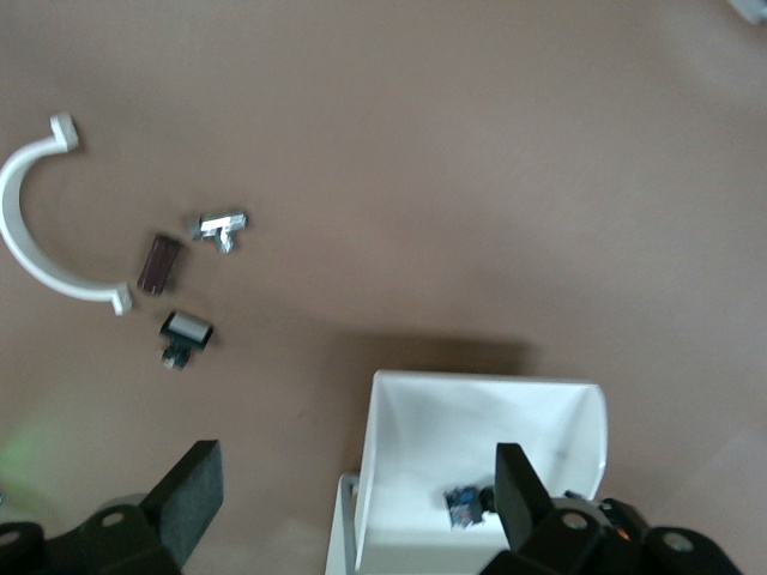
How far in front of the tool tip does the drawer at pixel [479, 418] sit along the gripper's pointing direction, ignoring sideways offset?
346 mm
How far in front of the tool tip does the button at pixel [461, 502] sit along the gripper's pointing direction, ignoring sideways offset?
371 mm
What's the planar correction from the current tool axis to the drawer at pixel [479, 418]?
right 113 mm, down 109 mm
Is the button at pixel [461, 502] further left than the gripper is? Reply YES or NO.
NO
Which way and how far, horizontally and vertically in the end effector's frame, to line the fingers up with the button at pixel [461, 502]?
right 99 mm, down 223 mm
